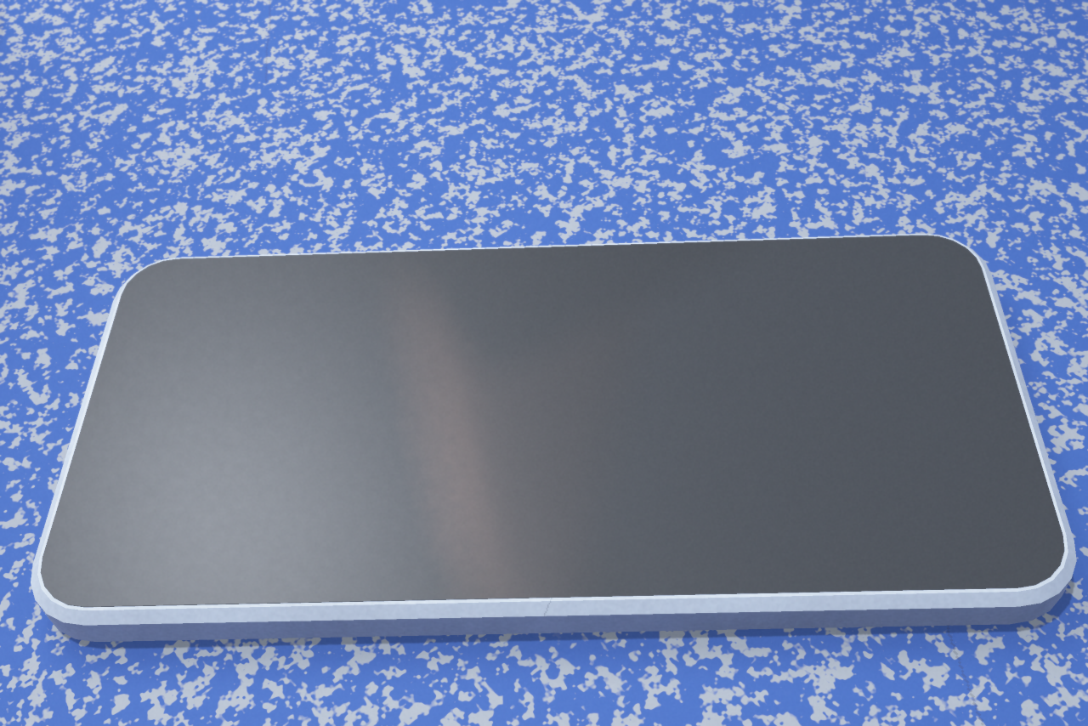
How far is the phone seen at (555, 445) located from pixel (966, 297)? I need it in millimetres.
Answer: Roughly 73 mm
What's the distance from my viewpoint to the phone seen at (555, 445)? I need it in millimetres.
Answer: Roughly 190 mm
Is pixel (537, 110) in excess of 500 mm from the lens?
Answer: No
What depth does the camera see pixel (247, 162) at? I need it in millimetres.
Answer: Roughly 248 mm
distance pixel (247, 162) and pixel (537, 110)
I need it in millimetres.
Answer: Roughly 59 mm
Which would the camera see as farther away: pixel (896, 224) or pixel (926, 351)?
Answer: Pixel (896, 224)
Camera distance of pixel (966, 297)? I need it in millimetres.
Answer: Roughly 205 mm
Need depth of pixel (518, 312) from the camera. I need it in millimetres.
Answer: Roughly 207 mm
